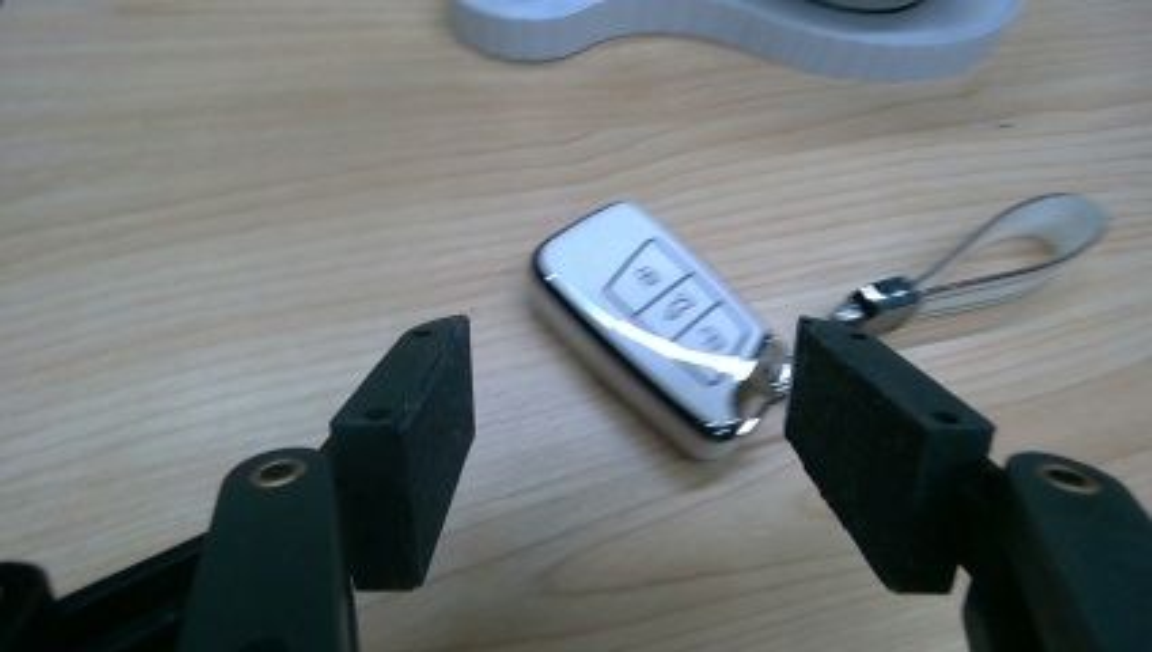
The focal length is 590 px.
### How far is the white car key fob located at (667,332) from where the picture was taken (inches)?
Roughly 5.4in.

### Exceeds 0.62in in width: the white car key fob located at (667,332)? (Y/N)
Y

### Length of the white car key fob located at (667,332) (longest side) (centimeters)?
Estimated 6.5cm.

